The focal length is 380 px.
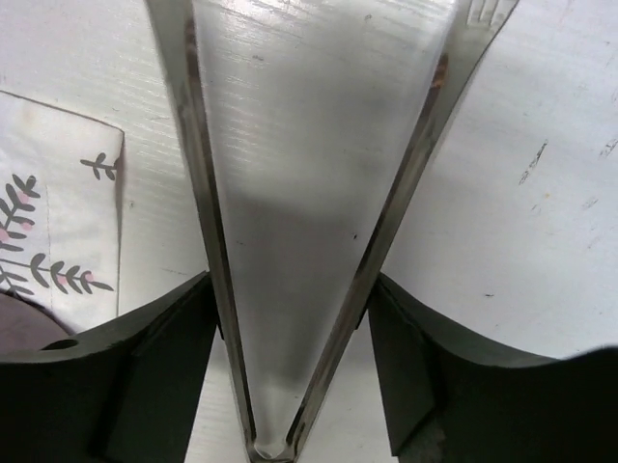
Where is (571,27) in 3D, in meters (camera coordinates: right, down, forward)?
(0.076, -0.061, 0.109)

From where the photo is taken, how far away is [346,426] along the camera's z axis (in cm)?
19.2

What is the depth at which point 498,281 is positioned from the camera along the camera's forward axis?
0.150m

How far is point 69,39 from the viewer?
111 mm

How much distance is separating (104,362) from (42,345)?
0.349 ft

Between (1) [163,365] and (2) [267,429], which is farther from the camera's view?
(2) [267,429]

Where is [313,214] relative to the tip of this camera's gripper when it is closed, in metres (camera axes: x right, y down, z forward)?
(0.008, -0.025, -0.012)

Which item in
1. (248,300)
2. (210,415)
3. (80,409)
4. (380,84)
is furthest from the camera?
(210,415)

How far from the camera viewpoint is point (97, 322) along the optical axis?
0.161 m

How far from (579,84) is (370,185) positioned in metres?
0.071

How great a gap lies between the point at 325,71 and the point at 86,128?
3.14 inches

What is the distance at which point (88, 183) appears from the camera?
0.431 ft

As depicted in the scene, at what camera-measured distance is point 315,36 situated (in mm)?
110

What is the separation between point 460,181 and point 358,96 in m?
0.046

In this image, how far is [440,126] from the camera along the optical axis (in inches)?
4.82

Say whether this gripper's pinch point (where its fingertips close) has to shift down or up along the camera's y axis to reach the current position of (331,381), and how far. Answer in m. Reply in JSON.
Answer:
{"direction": "down", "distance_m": 0.051}

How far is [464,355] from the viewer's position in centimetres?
7.0

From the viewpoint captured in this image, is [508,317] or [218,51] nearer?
[218,51]

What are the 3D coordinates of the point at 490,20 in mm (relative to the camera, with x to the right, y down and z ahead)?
(52, -63, 108)

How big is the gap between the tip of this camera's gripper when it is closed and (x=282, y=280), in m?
0.005

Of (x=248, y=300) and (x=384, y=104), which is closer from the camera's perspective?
(x=384, y=104)

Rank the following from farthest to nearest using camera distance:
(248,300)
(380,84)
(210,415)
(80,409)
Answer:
(210,415)
(248,300)
(380,84)
(80,409)

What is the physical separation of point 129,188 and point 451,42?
11.5cm

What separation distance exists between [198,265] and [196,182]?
0.034m

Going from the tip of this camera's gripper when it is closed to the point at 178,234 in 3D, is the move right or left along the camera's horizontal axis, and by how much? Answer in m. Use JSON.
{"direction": "left", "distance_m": 0.043}

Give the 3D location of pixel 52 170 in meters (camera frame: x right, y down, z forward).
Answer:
(-0.089, -0.023, 0.129)

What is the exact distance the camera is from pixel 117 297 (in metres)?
0.155
